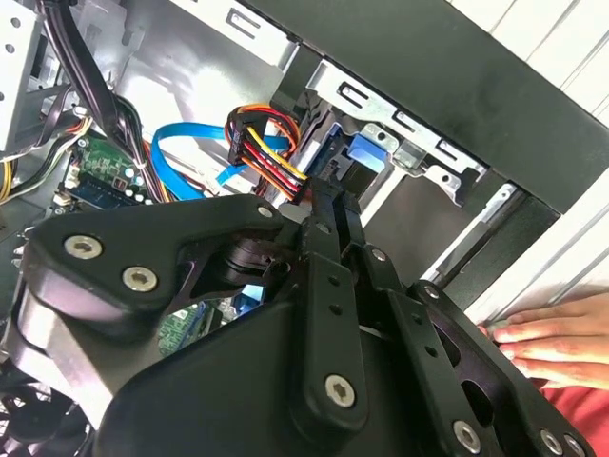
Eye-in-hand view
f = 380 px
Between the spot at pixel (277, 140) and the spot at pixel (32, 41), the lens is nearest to the spot at pixel (32, 41).
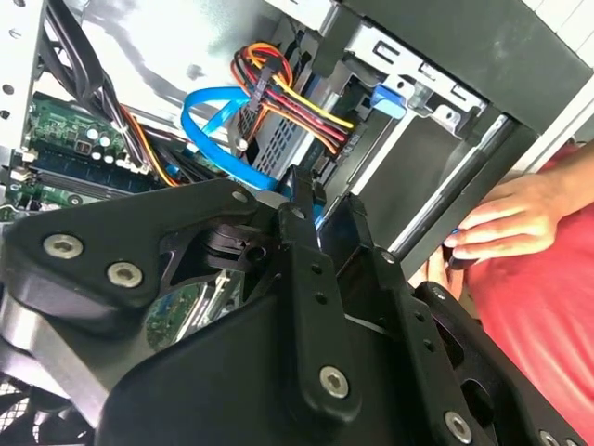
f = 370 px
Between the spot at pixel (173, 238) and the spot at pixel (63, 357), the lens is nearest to the spot at pixel (63, 357).
